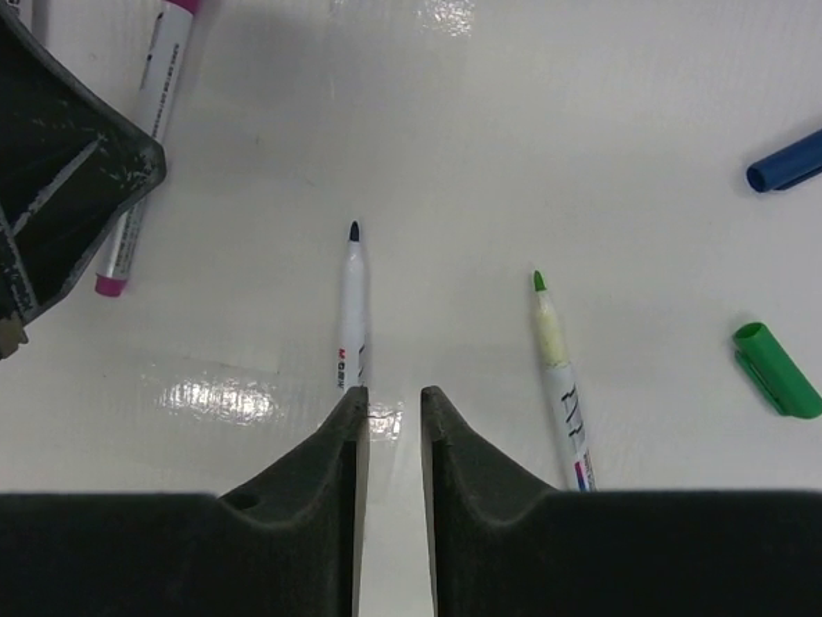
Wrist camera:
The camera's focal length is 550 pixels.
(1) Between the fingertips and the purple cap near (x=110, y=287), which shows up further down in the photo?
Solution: The fingertips.
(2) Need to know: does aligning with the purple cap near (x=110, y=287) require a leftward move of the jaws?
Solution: Yes.
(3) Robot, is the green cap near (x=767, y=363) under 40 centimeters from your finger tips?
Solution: Yes.
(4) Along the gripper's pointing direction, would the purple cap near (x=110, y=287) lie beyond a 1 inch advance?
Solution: Yes.
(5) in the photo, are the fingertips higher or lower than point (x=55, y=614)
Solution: Higher.
